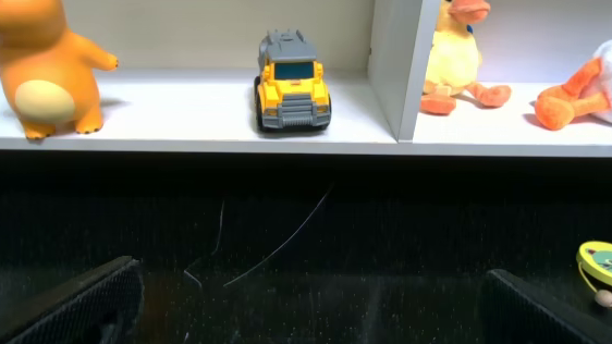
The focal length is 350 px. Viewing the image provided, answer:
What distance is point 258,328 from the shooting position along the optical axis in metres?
0.249

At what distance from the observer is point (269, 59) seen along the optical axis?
284 millimetres

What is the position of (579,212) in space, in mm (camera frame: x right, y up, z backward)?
(278, -42, -367)

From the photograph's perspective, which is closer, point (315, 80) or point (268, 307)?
point (268, 307)

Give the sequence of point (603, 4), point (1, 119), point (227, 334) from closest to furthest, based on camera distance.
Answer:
point (227, 334) < point (1, 119) < point (603, 4)

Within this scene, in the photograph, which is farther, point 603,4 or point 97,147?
point 603,4

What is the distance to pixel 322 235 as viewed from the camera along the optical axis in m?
0.333

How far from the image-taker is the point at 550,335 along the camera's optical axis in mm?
71

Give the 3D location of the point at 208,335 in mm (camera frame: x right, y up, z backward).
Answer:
(-69, -115, -243)

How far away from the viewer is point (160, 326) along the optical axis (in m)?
0.248

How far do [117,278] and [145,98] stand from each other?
0.327m

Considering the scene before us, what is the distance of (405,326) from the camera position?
10.03 inches

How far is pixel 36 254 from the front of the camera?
0.998 ft

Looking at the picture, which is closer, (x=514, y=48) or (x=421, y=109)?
(x=421, y=109)

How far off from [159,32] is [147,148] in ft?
0.695

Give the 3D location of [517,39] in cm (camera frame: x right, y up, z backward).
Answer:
(24.2, 15.1, -41.3)

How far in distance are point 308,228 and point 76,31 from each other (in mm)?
382

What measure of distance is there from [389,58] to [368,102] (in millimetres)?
53

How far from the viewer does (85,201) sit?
0.369m

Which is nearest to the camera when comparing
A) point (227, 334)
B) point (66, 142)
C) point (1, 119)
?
point (227, 334)

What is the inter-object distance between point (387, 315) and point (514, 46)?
1.135 ft

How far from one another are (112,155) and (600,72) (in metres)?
0.530

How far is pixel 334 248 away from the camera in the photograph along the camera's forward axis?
0.319m
